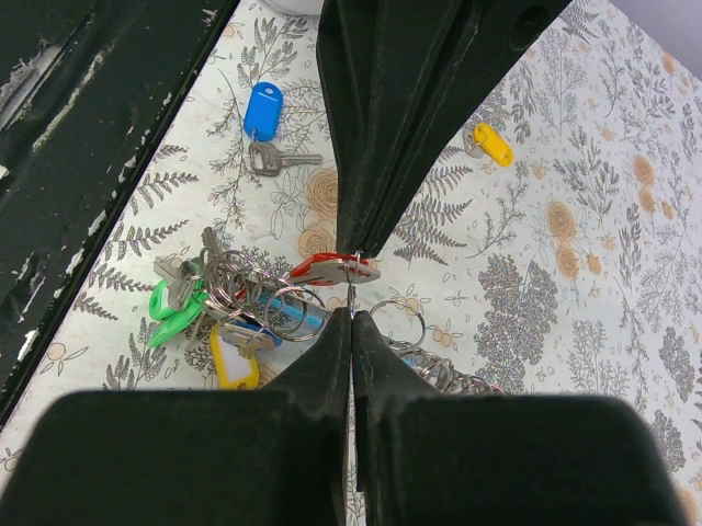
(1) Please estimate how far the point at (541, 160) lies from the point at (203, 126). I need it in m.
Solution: Somewhere around 0.315 meters.
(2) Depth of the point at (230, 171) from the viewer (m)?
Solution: About 0.276 meters from the camera.
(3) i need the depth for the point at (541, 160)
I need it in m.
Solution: About 0.418 meters.
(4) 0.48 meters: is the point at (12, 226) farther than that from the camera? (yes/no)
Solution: No.
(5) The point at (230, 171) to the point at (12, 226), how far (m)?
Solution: ~0.119 meters
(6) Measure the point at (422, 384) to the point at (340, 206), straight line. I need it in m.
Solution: About 0.075 meters.
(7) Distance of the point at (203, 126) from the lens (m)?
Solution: It's 0.275 meters away.
